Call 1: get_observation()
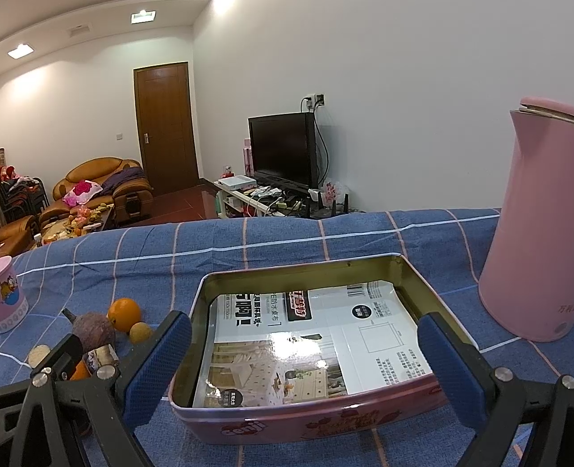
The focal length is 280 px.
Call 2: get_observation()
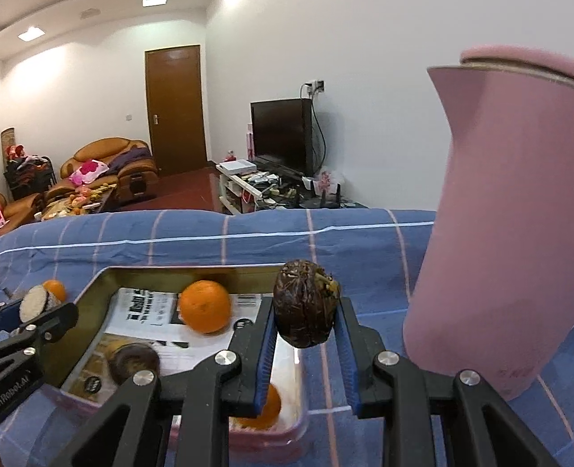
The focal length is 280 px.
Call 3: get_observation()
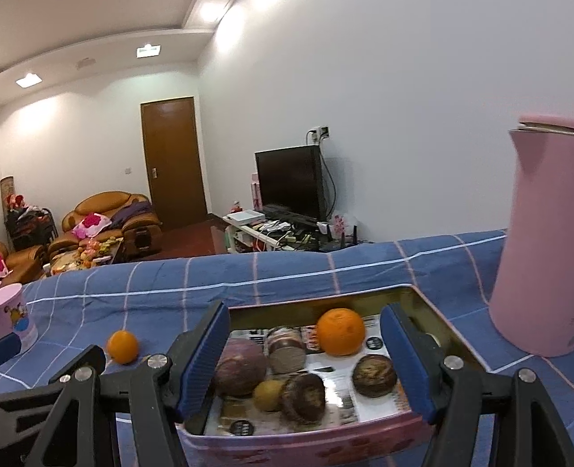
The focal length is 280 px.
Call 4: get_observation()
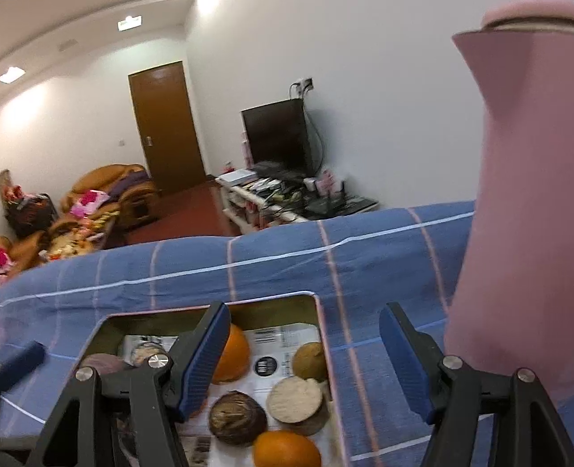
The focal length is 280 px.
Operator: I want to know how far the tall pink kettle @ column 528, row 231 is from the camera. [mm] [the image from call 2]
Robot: The camera is separated from the tall pink kettle @ column 528, row 231 by 86 millimeters.
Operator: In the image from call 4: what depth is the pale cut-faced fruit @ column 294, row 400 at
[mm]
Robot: The pale cut-faced fruit @ column 294, row 400 sits 135 millimeters from the camera.
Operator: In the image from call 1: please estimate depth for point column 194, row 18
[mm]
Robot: Point column 194, row 18 sits 3134 millimeters from the camera.
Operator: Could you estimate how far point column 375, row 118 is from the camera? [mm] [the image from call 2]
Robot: The photo places point column 375, row 118 at a depth of 1162 millimeters.
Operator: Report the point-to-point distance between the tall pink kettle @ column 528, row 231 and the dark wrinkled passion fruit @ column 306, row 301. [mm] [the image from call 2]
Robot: The distance from the tall pink kettle @ column 528, row 231 to the dark wrinkled passion fruit @ column 306, row 301 is 105 millimeters.
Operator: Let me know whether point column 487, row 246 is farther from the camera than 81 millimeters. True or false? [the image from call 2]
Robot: true
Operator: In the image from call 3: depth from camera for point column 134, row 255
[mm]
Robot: Point column 134, row 255 sits 2932 millimeters from the camera.
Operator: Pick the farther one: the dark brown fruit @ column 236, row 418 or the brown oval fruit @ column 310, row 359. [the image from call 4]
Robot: When the dark brown fruit @ column 236, row 418 and the brown oval fruit @ column 310, row 359 are compared by camera distance, the farther is the brown oval fruit.
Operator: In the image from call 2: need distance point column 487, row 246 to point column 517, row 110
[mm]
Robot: distance from point column 487, row 246 to point column 517, row 110 is roughly 68 millimeters
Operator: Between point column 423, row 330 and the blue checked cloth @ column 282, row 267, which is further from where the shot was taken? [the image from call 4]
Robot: Comparing how far the blue checked cloth @ column 282, row 267 and point column 423, row 330 are from the camera, the farther is the blue checked cloth @ column 282, row 267.
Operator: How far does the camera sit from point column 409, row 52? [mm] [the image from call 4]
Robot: Point column 409, row 52 lies at roughly 802 millimeters from the camera.
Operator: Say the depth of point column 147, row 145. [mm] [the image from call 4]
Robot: The camera sees point column 147, row 145 at a depth of 3740 millimeters.
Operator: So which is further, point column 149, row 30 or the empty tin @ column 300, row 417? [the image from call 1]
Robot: Given point column 149, row 30 and the empty tin @ column 300, row 417, the farther one from the lens is point column 149, row 30.
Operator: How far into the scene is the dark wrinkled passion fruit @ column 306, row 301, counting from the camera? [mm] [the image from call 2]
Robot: The range from the camera to the dark wrinkled passion fruit @ column 306, row 301 is 106 millimeters.
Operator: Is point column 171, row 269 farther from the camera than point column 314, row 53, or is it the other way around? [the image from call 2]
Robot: When point column 171, row 269 and point column 314, row 53 are compared by camera distance, the farther is point column 314, row 53.
